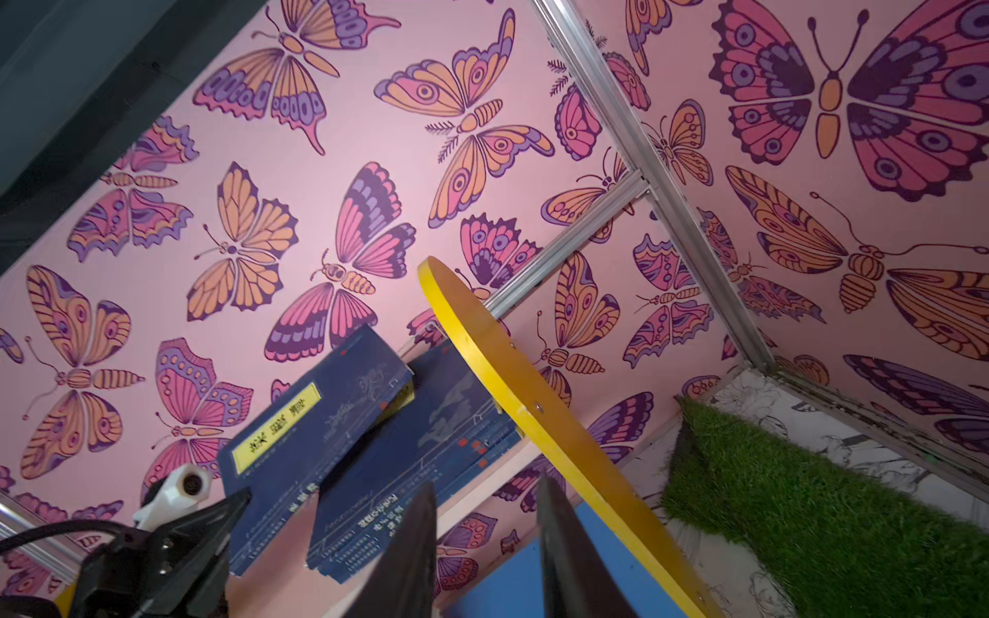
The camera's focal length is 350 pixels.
Taking max over x of the image's centre point and the navy book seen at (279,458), which would be picked, the object or the centre? Return JSON.
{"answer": "the centre"}
If the navy book slid straight toward the gripper, which way would it move across this image, right or left? Return JSON.
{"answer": "right"}
